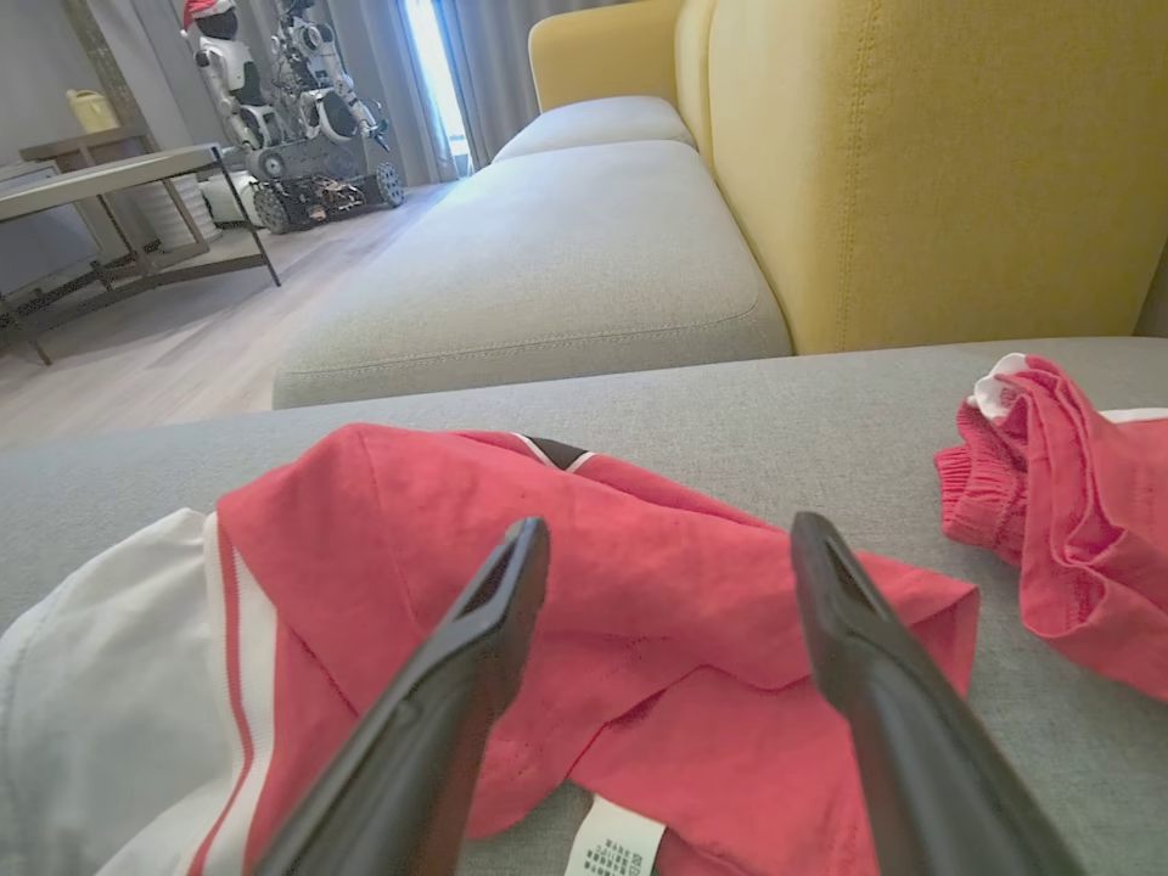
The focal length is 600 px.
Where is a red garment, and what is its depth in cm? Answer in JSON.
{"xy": [668, 713], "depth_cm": 19.1}
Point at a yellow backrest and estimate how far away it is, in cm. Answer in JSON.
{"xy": [955, 138], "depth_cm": 44.9}
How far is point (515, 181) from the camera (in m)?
1.146
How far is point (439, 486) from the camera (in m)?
0.185
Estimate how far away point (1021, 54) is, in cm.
41.5
